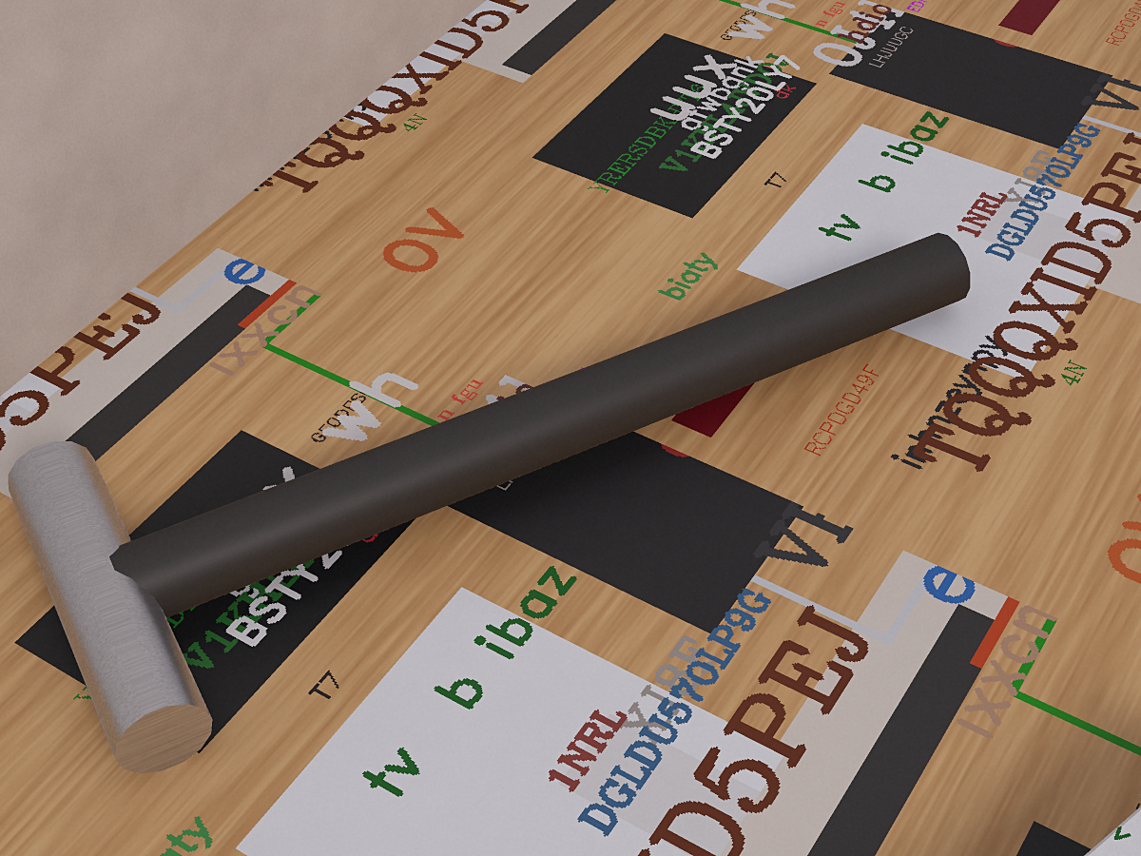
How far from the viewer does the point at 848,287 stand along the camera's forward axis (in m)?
0.550

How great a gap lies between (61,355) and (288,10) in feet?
0.497

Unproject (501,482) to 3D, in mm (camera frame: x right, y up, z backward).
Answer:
(-21, -17, -515)

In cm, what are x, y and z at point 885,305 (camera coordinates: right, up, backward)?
(10.5, 4.1, -55.3)

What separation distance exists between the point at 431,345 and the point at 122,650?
0.167 m

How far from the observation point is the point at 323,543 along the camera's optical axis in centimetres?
49.2

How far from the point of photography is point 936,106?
663 mm

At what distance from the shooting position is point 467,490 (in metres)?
0.509

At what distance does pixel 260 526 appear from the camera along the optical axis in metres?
0.484

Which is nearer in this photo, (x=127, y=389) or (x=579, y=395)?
(x=579, y=395)

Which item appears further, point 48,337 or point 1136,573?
point 48,337

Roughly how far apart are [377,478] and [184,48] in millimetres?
179

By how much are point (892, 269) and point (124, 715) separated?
11.20 inches

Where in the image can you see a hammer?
[402,484]

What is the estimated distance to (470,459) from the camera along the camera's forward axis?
0.505 metres

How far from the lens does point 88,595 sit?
1.526 ft

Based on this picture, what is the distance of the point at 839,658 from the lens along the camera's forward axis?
0.477 meters

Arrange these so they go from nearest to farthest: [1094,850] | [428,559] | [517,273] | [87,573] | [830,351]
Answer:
[1094,850], [87,573], [428,559], [830,351], [517,273]
